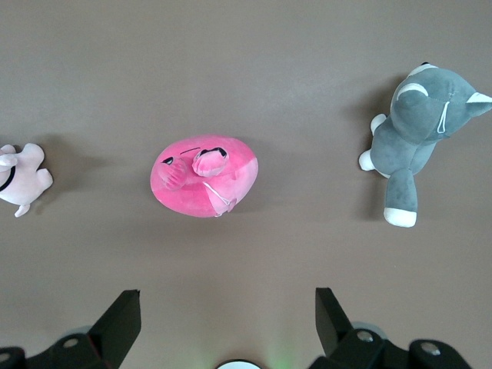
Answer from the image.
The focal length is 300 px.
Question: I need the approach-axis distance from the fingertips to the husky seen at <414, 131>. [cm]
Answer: 31.4

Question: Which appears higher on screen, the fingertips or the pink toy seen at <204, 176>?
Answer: The pink toy seen at <204, 176>

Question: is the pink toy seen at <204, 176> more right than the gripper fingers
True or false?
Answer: False

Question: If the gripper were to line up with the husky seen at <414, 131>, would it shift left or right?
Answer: right

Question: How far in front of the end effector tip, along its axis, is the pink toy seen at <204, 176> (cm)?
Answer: 26.9

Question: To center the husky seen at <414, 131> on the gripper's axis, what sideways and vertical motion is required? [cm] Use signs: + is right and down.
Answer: 27.7, -10.9

